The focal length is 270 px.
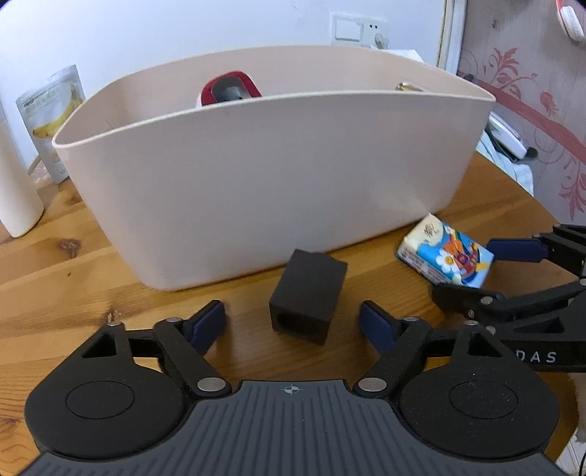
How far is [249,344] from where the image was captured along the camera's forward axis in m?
0.150

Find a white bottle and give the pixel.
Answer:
(15,183)

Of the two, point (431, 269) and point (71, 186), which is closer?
point (431, 269)

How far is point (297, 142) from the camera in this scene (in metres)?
0.107

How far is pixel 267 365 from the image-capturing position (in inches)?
5.57

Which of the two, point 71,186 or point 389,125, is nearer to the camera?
point 389,125

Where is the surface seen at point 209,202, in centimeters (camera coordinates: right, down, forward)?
(-3.6, -1.7, 11.6)

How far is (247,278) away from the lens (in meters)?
0.182

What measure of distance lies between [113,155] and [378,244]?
184mm

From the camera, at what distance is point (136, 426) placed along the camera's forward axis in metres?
0.041

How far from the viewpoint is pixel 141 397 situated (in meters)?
0.050

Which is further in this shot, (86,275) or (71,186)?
(71,186)

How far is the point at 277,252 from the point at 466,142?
152 millimetres

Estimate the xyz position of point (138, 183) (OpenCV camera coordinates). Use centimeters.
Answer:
(-6.2, -2.3, 9.6)

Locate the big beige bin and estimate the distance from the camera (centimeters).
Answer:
[264, 190], 12.2 centimeters

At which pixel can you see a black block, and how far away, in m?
(308,297), 0.137 m

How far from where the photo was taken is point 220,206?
4.72 inches

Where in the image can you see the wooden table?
(55, 278)

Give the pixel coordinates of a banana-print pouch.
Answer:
(51, 117)

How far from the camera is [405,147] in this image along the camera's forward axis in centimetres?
13.1

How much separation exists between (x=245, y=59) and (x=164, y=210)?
0.719 feet

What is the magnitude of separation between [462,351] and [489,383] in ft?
0.060
